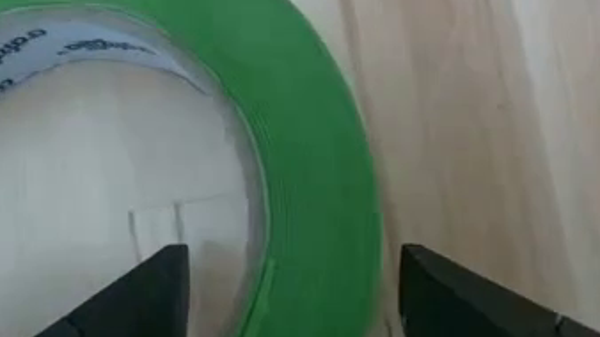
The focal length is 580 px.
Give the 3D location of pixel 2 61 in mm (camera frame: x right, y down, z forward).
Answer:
(-62, -22, 114)

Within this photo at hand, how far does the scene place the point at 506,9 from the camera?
0.405 ft

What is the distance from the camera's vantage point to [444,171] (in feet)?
0.394

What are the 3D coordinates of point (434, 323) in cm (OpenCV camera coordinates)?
(2.1, 2.4, 9.2)

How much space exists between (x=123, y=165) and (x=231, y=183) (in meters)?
0.024

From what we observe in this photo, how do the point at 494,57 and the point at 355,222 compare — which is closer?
the point at 355,222

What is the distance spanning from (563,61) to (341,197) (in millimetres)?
60

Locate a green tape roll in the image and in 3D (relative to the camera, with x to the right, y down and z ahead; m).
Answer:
(57, 164), at (-0.054, -0.001, 0.122)

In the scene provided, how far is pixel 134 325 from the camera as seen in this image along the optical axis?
0.070 metres

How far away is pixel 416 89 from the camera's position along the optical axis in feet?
0.401

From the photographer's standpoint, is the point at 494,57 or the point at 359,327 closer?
the point at 359,327

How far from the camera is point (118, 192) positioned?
0.121 meters

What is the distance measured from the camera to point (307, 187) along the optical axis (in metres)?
0.096

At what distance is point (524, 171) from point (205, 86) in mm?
66

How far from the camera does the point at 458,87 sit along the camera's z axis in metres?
0.122

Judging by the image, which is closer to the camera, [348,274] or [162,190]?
[348,274]

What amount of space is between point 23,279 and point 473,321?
92 millimetres

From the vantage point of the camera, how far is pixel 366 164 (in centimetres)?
9.6
